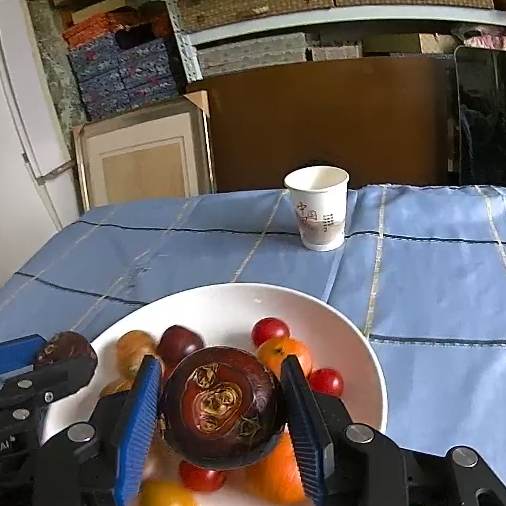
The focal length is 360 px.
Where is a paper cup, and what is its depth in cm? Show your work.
Location: (313, 199)
Opposite edges: (294, 208), (346, 208)
Size in pixels = 346 − 294 = 52 px
True size ≈ 5.9 cm
Depth = focal length × true size ÷ size in pixels = 360 × 5.9 ÷ 52 = 40.8 cm
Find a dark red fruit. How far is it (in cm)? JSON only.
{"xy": [178, 340], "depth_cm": 29.0}
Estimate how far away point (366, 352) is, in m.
0.245
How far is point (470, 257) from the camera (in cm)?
34.0
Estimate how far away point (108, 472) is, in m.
0.070
